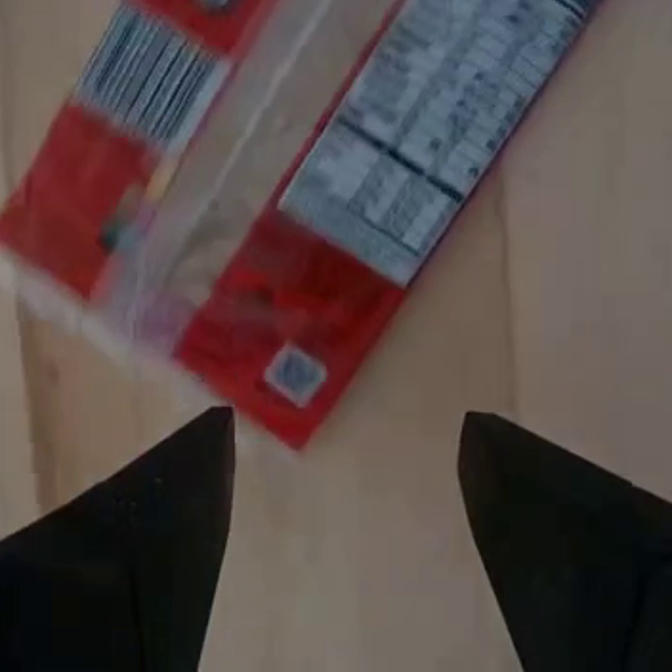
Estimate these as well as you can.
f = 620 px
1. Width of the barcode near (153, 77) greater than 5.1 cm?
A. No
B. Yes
A. No
